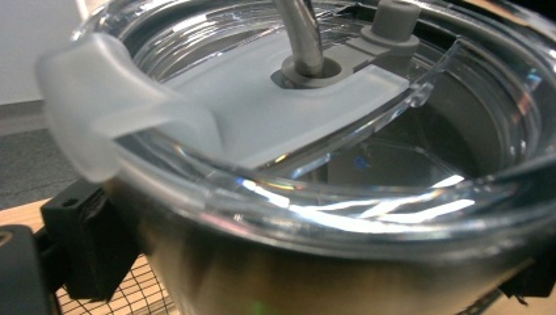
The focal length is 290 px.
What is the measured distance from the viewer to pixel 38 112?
1350 millimetres

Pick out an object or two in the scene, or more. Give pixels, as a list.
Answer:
- metal straw (300, 33)
- clear lid (276, 124)
- tumbler (328, 269)
